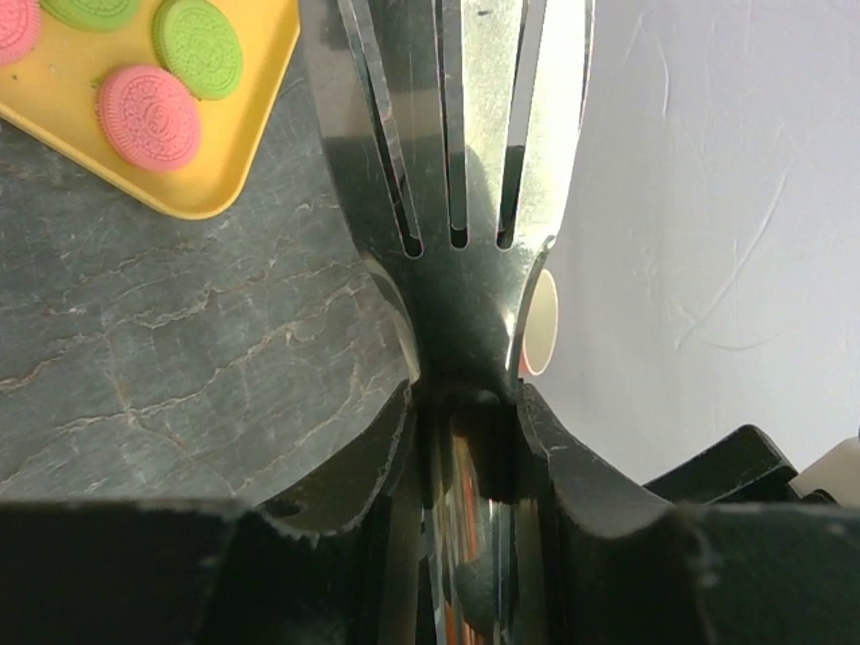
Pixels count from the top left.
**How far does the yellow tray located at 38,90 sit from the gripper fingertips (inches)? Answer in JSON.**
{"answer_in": 8.0}

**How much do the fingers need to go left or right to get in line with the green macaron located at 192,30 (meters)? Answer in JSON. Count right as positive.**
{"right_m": -0.127}

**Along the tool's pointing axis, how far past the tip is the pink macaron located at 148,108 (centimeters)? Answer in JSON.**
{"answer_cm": 14.8}

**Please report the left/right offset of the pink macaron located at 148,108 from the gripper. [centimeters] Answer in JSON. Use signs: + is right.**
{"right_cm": -13.8}

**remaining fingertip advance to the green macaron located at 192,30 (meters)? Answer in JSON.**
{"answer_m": 0.191}

